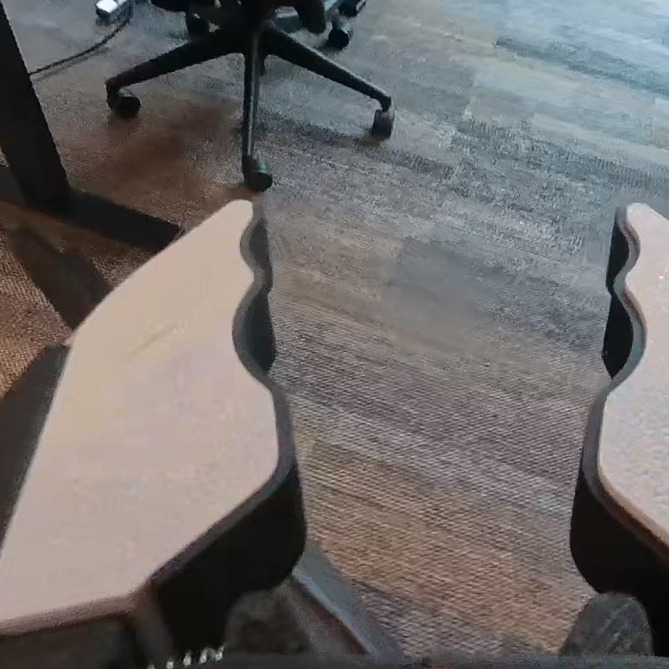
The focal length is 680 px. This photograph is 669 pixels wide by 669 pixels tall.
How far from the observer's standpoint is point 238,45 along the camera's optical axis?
60.95 inches

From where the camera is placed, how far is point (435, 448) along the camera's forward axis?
1.20m

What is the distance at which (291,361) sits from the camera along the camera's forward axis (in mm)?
1290

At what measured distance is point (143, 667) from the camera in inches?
2.82

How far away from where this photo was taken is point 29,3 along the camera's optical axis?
6.225 ft

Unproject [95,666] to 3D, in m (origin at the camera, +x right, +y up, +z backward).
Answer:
(-0.018, -0.026, -0.064)

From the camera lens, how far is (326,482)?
1.17 meters

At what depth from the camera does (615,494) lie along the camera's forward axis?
0.07 metres

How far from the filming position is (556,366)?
128.3 centimetres

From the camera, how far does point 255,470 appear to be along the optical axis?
7.8cm
